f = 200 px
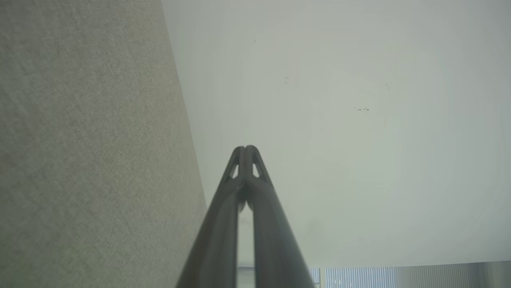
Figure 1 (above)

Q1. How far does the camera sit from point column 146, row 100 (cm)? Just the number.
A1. 24.3

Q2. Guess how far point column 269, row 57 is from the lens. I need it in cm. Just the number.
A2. 53.3

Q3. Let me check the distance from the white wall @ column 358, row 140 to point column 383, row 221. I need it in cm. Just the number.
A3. 47.9

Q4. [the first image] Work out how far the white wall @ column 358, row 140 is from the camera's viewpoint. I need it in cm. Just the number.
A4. 68.2

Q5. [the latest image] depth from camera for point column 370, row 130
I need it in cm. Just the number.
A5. 66.0

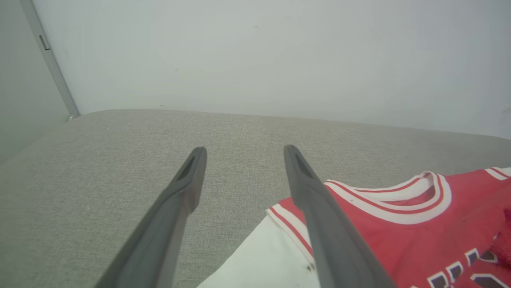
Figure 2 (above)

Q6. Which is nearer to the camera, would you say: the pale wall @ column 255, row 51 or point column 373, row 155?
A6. point column 373, row 155

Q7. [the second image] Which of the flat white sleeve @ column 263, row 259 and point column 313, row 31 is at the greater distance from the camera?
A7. point column 313, row 31

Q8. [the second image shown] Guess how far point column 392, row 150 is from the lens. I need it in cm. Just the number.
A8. 33.1

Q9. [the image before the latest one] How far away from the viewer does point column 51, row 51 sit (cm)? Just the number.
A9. 12.6

